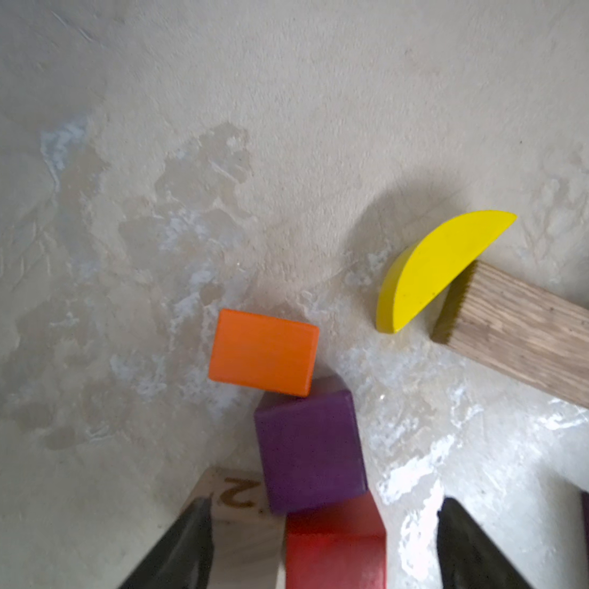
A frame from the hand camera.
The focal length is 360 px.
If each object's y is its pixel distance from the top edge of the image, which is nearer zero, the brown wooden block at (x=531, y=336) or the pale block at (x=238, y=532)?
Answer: The brown wooden block.
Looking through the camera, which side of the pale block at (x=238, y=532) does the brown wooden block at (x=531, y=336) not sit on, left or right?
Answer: Left.
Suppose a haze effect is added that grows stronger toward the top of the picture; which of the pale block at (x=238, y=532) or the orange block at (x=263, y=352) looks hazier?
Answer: The orange block.
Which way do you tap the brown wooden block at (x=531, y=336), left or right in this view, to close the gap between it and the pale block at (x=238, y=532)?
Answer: Left.
